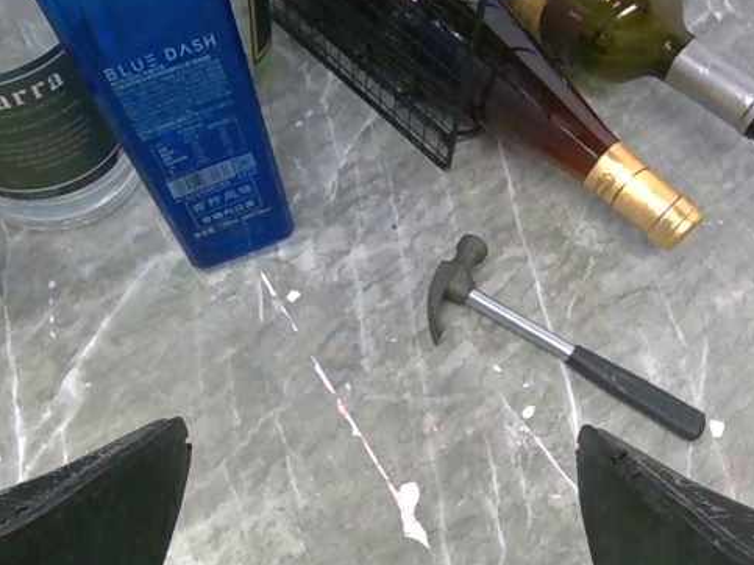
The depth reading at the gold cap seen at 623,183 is 367mm.
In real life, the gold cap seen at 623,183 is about 62mm long.
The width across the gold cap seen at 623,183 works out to 27mm.
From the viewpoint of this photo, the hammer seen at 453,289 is 371mm away.
